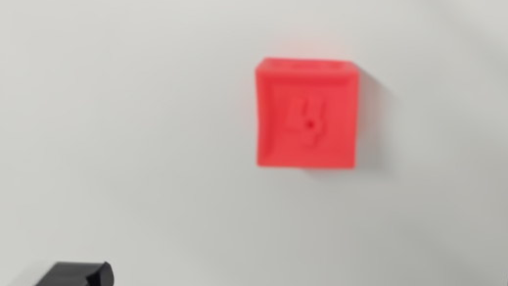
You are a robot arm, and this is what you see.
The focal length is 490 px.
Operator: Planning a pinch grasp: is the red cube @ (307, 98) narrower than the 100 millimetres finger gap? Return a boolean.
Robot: true
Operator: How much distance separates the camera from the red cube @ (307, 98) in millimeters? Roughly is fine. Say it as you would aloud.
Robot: two hundred sixty millimetres
